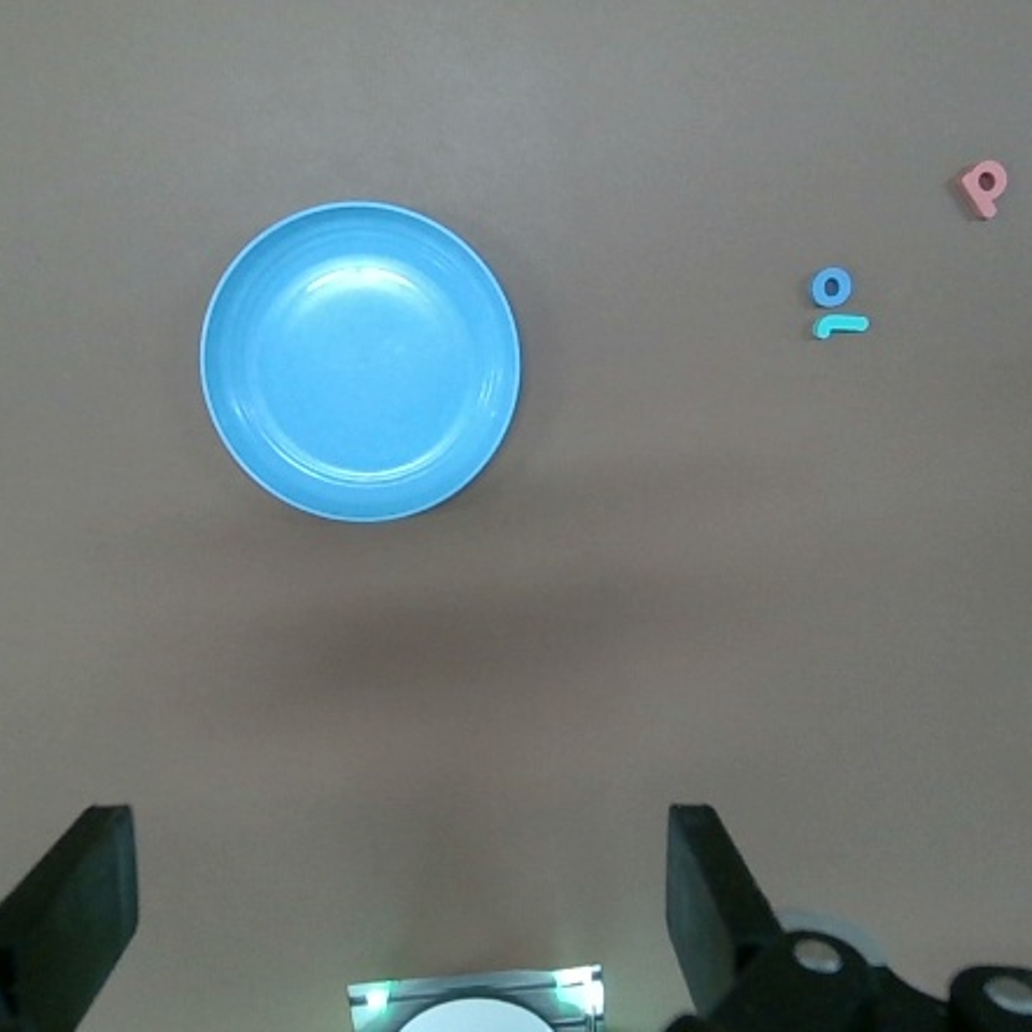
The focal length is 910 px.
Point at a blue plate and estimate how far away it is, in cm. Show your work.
Location: (362, 364)
Edge pixels: (201, 363), (520, 363)
Size in the image = 520 - 201 = 319 px
Real size: about 19.8 cm
Depth = focal length * real size / size in the image = 910 * 19.8 / 319 = 56.5 cm
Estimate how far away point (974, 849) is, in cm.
66.5
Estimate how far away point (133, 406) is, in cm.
58.6
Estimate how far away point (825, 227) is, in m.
0.568
